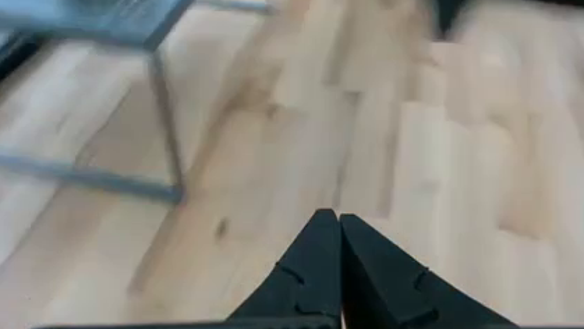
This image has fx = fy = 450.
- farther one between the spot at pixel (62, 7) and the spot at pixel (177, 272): spot at pixel (177, 272)
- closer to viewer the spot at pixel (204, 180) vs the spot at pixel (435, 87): spot at pixel (204, 180)
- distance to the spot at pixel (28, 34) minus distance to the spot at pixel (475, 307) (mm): 209
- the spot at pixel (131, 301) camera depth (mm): 318
